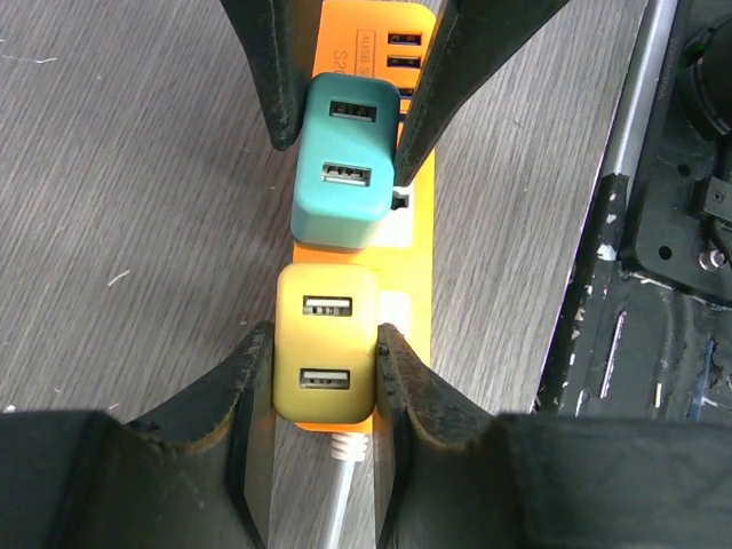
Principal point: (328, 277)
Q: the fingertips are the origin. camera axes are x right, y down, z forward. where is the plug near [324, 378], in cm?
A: [0.1, 0.7, -2.8]
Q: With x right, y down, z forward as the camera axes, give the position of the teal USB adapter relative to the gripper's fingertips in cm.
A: [0.7, -5.4, -2.2]
